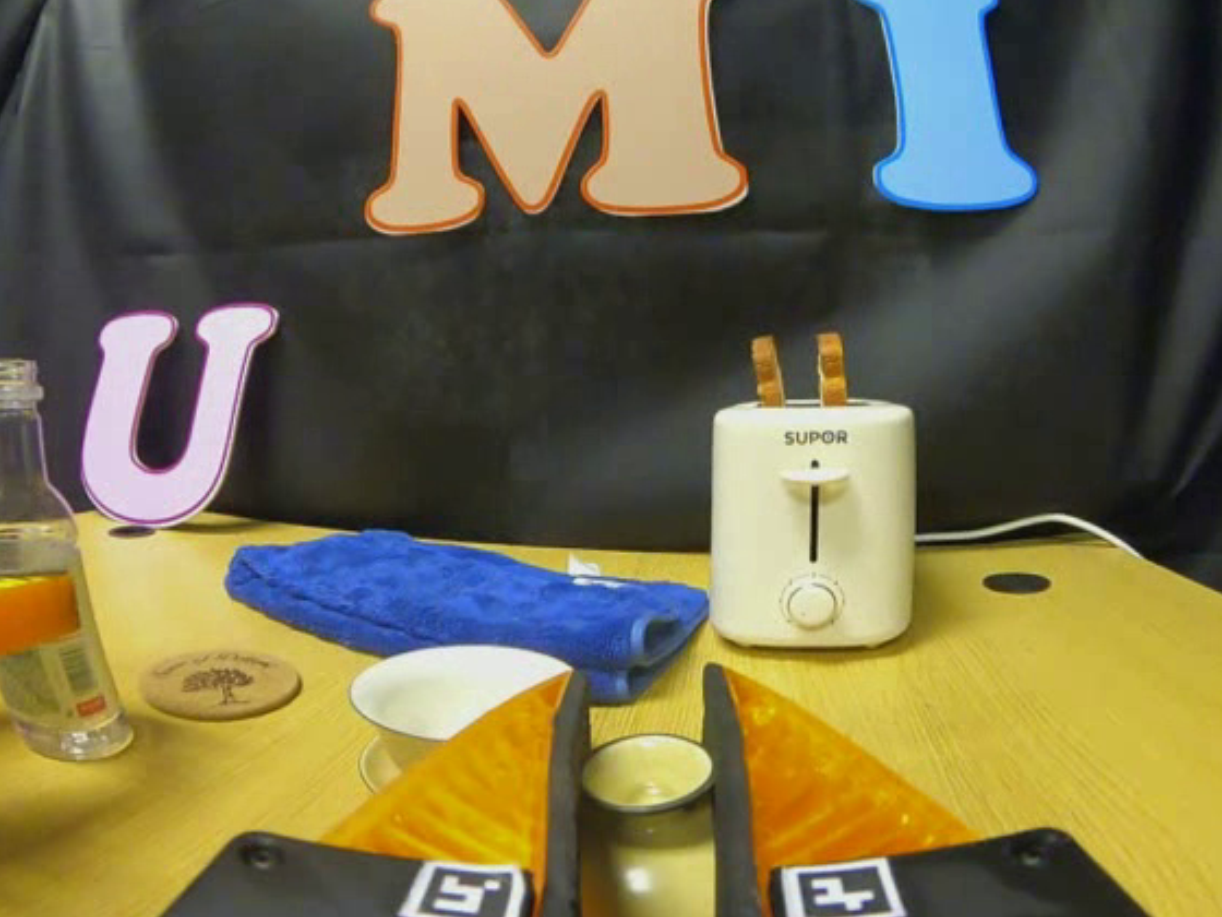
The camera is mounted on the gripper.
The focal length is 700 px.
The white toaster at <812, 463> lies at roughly 39.6 centimeters from the camera.
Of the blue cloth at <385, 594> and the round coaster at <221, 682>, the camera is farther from the blue cloth.
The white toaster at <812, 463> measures 12.4 centimeters across.
